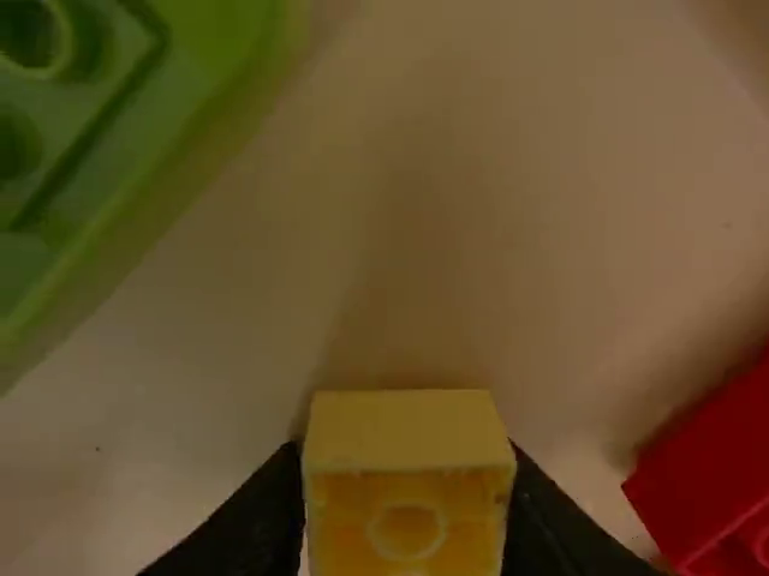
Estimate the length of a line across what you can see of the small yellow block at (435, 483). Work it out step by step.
Physical span ≈ 3.1 cm
Edge pixels: (304, 483), (512, 483)
Span in the image = 512 - 304 = 208 px
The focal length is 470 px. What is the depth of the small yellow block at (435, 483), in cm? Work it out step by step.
Distance from the camera = focal length · physical span / span in the image = 470 · 3.1 / 208 = 7.0 cm
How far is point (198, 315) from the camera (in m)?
0.085
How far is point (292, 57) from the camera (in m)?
0.070
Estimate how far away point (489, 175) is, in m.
0.078
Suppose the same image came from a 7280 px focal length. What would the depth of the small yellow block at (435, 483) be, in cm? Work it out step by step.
Distance from the camera = focal length · physical span / span in the image = 7280 · 3.1 / 208 = 108.5 cm
